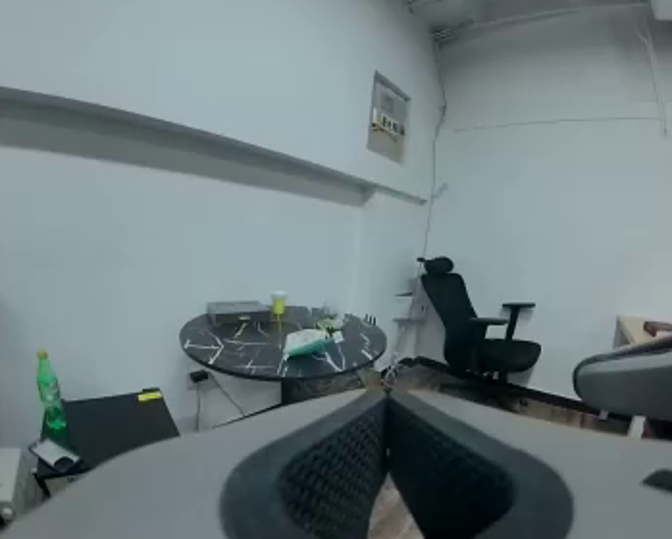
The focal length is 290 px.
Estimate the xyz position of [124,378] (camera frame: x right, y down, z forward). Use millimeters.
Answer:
(-883, 453, 1070)

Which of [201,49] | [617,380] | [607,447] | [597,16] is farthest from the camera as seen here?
[597,16]

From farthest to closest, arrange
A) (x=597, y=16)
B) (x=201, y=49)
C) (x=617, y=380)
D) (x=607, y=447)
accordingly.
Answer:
1. (x=597, y=16)
2. (x=201, y=49)
3. (x=617, y=380)
4. (x=607, y=447)

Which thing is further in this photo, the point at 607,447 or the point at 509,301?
the point at 509,301

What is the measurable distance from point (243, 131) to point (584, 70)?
2377 mm

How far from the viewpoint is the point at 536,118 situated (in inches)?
67.19

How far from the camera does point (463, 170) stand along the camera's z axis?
2.170 metres

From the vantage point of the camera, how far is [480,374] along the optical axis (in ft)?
6.036

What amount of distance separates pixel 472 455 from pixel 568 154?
2.369 m

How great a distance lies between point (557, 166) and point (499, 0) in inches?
63.35

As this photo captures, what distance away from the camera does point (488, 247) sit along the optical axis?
2.058 meters

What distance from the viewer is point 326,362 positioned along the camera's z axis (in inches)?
35.05

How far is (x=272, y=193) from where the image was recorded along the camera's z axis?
58.44 inches

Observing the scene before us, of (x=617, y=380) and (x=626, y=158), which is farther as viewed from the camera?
(x=626, y=158)

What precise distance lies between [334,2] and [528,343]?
8.368 feet

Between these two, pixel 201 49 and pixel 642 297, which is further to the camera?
pixel 642 297

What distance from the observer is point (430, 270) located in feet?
6.817

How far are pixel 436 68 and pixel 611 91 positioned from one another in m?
1.488

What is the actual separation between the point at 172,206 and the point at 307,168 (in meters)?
0.767

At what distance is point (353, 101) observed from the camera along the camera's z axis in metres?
1.562

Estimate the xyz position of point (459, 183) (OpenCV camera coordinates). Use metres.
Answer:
(1.012, -0.712, 2.198)

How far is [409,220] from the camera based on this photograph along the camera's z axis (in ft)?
7.368

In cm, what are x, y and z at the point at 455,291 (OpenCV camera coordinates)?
(90.5, 17.8, 209.4)
